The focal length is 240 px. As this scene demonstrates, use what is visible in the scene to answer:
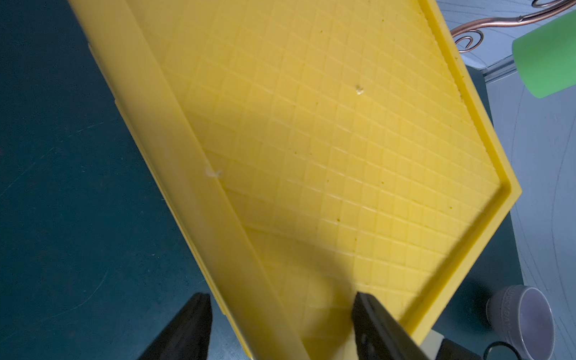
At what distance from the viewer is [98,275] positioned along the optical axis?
23.3 cm

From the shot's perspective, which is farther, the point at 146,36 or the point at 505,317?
the point at 505,317

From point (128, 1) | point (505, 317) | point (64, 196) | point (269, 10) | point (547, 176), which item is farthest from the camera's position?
point (547, 176)

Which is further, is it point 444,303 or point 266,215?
point 444,303

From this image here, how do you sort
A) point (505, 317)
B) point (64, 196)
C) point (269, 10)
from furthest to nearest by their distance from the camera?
point (505, 317)
point (64, 196)
point (269, 10)

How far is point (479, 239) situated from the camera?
0.13 meters

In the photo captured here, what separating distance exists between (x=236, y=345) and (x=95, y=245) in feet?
0.59

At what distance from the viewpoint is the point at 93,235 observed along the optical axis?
0.771 feet

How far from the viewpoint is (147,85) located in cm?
6.7

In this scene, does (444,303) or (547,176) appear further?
(547,176)

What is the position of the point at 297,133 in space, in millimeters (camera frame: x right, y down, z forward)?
(4, -18, 97)

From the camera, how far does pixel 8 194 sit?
213 mm

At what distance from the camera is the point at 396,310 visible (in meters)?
0.11

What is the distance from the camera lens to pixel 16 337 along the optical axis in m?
0.20

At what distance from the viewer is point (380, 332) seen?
76mm

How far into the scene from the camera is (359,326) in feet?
0.30

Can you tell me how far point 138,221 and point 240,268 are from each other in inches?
9.14

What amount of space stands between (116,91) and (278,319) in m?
0.08

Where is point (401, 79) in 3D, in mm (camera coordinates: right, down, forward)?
(62, -51, 130)

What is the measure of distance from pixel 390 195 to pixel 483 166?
8.4 centimetres

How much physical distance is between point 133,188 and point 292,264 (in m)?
0.24

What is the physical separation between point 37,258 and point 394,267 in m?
0.30

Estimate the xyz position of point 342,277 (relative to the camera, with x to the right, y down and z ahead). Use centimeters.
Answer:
(2.2, 3.7, 9.8)
